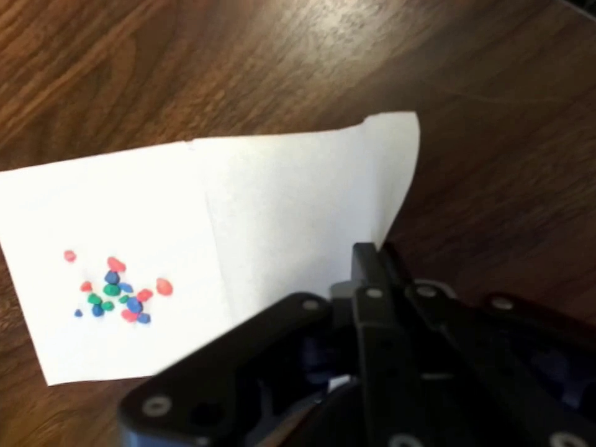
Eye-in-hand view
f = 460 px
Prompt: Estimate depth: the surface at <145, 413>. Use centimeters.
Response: 8.3

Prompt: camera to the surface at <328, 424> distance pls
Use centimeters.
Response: 8.3

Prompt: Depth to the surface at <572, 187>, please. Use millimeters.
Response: 196

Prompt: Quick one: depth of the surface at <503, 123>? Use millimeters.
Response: 192

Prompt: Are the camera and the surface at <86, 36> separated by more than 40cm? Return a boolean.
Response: False

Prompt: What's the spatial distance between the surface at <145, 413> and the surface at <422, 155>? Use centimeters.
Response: 15.6

